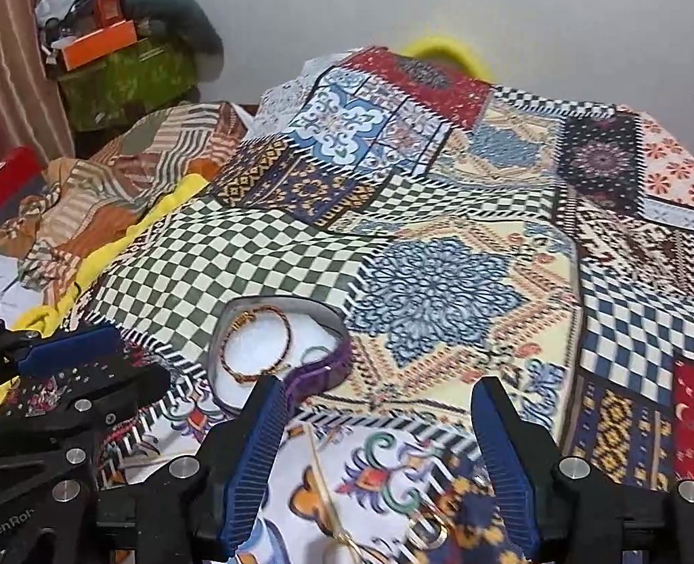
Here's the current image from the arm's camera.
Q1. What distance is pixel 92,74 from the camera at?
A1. 46.8 inches

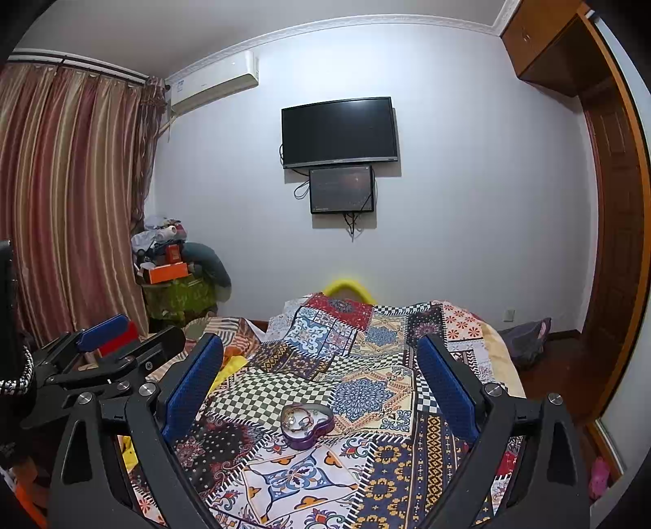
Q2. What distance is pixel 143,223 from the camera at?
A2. 71.3 inches

